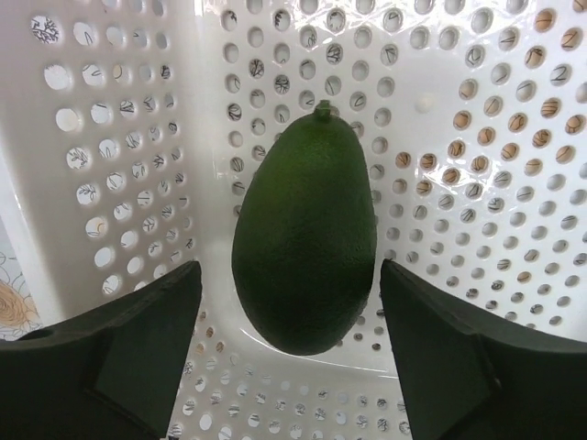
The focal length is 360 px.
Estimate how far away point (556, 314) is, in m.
0.177
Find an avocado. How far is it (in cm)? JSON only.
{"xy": [304, 243], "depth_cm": 12.4}
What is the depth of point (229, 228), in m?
0.183
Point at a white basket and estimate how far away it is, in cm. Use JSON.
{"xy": [461, 93], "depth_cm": 14.3}
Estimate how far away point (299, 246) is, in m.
0.124
